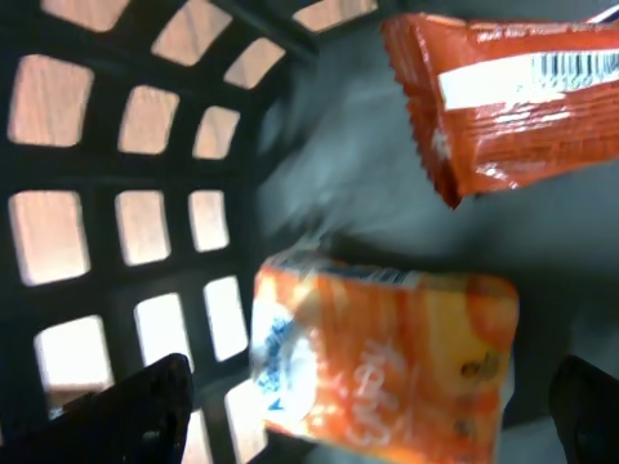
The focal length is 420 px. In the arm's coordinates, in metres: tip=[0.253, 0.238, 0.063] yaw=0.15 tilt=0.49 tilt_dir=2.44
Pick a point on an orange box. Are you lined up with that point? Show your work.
Orange box: at (384, 355)
Where the gripper would land: (381, 360)
Offset right in the picture ≈ 0.001 m
Offset up in the picture ≈ 0.001 m
Picture right, in the arm's axes = (cos(yaw), sin(yaw)) = (cos(0.15), sin(0.15)) = (0.989, 0.149)
Picture up, in the arm's axes = (-sin(yaw), cos(yaw)) = (-0.149, 0.989)
Move = offset right × picture right + offset up × picture up = 0.001 × (0.989, 0.149) + 0.001 × (-0.149, 0.989) = (0.001, 0.001) m
Goal = tip + move = (0.253, 0.238) + (0.001, 0.001) = (0.254, 0.239) m
Length of the move = √(0.001² + 0.001²) = 0.001 m
Lined up (within 0.02 m)? 0.001 < 0.02, so yes
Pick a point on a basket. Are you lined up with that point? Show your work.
Basket: at (108, 221)
Where the gripper would land: (381, 360)
Offset right in the picture ≈ -0.064 m
Offset up in the picture ≈ 0.035 m
Picture right, in the arm's axes = (cos(yaw), sin(yaw)) = (cos(0.15), sin(0.15)) = (0.989, 0.149)
Picture up, in the arm's axes = (-sin(yaw), cos(yaw)) = (-0.149, 0.989)
Move = offset right × picture right + offset up × picture up = -0.064 × (0.989, 0.149) + 0.035 × (-0.149, 0.989) = (-0.069, 0.025) m
Goal = tip + move = (0.253, 0.238) + (-0.069, 0.025) = (0.184, 0.263) m
Length of the move = √((-0.069)² + 0.025²) = 0.073 m
Lined up (within 0.02 m)? 0.073 ≥ 0.02, so no
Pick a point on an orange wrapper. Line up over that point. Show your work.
Orange wrapper: at (559, 89)
Where the gripper would land: (381, 360)
Offset right in the picture ≈ 0.039 m
Offset up in the picture ≈ 0.065 m
Picture right, in the arm's axes = (cos(yaw), sin(yaw)) = (cos(0.15), sin(0.15)) = (0.989, 0.149)
Picture up, in the arm's axes = (-sin(yaw), cos(yaw)) = (-0.149, 0.989)
Move = offset right × picture right + offset up × picture up = 0.039 × (0.989, 0.149) + 0.065 × (-0.149, 0.989) = (0.029, 0.070) m
Goal = tip + move = (0.253, 0.238) + (0.029, 0.070) = (0.282, 0.308) m
Length of the move = √(0.029² + 0.070²) = 0.076 m
Lined up before moving (within 0.02 m)? 0.076 ≥ 0.02, so no
